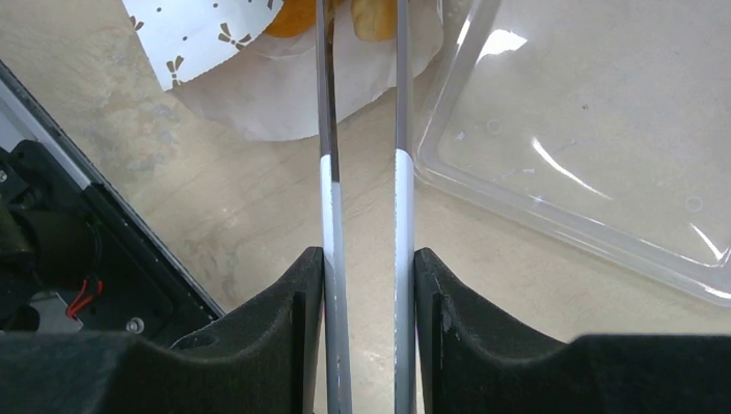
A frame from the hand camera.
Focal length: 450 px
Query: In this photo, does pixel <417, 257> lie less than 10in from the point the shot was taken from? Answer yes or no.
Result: Yes.
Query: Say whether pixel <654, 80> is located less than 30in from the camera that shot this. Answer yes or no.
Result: Yes.
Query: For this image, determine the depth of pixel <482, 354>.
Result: About 2.4in.
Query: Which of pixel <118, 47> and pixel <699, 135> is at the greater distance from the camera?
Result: Pixel <118, 47>.
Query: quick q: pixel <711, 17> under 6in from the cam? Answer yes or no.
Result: No.
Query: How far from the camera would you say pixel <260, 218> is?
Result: About 13.9in.
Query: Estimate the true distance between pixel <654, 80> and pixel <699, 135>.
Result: About 1.9in.
